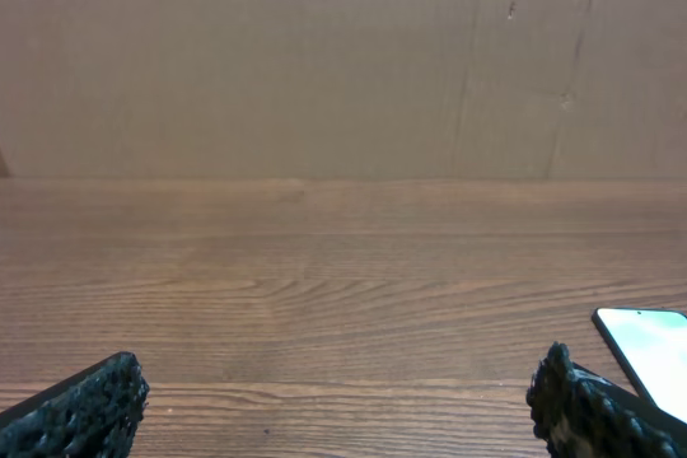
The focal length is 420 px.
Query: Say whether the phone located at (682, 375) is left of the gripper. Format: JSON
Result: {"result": false}
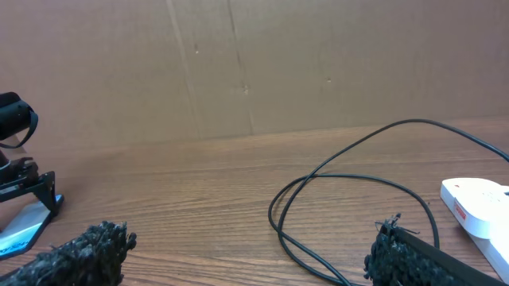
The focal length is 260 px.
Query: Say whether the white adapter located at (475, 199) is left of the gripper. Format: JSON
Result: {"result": false}
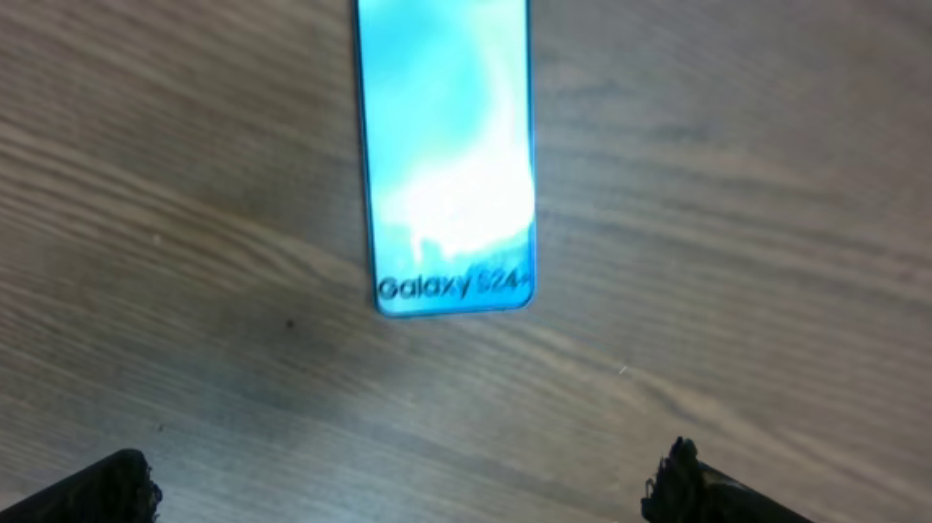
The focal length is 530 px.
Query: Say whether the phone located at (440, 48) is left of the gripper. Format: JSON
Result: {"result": false}
